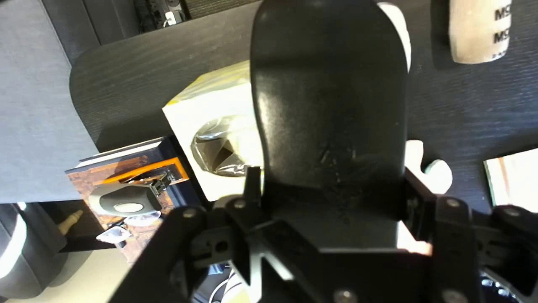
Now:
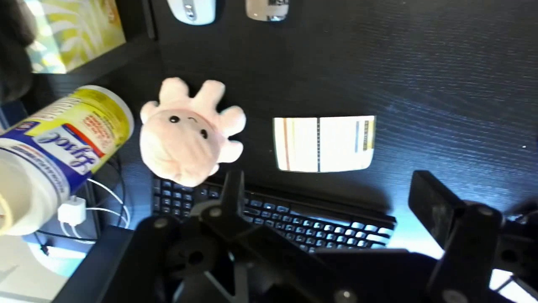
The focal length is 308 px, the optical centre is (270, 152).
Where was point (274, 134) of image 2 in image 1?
[489, 178]
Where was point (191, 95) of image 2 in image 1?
hidden
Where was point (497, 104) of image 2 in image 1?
out of view
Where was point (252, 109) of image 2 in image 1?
[457, 158]
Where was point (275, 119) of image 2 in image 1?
[488, 162]
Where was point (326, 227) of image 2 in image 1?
out of view
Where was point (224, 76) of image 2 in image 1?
[421, 133]
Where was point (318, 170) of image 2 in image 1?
out of view
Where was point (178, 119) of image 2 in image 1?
hidden
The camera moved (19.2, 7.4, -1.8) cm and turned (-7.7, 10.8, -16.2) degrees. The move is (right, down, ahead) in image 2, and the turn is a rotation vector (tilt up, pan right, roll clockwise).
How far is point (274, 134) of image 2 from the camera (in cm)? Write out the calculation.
Match in image 1: (489, 178)
Lens distortion: small
Corrected for the turn = (489, 178) rotated by (7.7, -10.8, 16.2) degrees = (401, 182)
Parallax in x = 401 − 274 = 127 px
Pixels from centre = 401 − 270 = 131 px
Depth = (focal length × move right − pixels from centre × move ahead) / parallax = (308 × 19.2 − 131 × (-1.8)) / 127 = (5913.6 − (-235.8)) / 127 = 6149.4 / 127 = 48.4 cm
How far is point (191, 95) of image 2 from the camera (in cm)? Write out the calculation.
Match in image 1: hidden, so can't triangulate
Depth ≈ 46.9 cm
